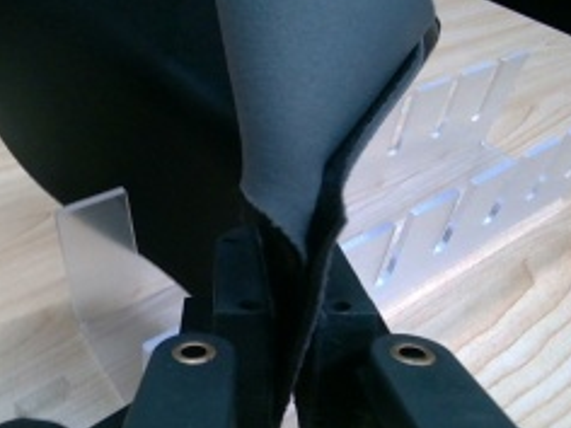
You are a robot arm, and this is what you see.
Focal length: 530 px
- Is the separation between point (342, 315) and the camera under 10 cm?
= yep
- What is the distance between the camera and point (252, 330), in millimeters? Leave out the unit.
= 80
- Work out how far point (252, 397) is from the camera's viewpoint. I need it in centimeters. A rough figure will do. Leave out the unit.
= 8
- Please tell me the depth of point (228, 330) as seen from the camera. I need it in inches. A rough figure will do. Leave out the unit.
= 3
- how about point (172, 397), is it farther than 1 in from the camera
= yep
